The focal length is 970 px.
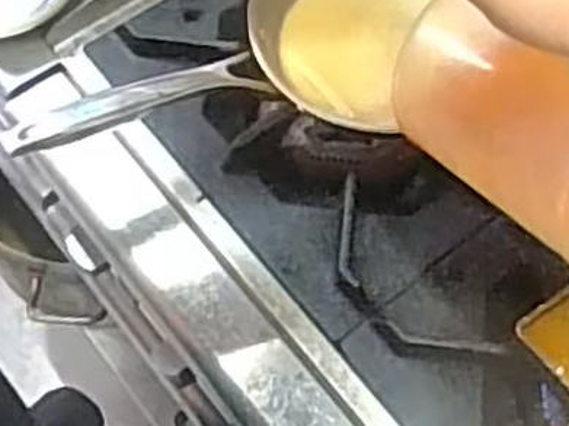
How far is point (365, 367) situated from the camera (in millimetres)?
655

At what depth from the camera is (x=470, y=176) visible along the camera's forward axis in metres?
0.56

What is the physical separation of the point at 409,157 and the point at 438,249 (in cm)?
9.2

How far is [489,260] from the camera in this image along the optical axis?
2.250ft

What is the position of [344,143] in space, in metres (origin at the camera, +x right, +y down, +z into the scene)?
(0.047, -0.055, 0.757)

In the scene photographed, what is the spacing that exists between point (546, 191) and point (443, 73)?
10.7cm

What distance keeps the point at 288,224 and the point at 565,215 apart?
9.79 inches

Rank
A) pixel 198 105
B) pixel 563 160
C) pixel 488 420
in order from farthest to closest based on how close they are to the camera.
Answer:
pixel 198 105, pixel 488 420, pixel 563 160

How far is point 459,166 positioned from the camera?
0.56 meters

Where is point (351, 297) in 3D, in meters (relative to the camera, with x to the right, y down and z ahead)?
(0.046, 0.057, 0.671)

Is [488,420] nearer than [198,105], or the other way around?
[488,420]

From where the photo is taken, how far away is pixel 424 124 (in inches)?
22.73

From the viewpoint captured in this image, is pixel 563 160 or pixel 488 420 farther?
pixel 488 420

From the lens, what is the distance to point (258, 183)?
0.71 metres

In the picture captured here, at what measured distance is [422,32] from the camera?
561mm

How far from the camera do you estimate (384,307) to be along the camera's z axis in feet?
2.19

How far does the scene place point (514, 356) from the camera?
665mm

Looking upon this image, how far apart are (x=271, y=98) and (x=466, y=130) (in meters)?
0.18

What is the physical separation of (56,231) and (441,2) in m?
0.54

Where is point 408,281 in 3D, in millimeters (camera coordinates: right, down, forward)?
(87, 48, 686)

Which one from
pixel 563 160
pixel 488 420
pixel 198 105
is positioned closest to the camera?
pixel 563 160

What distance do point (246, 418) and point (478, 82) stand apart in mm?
283
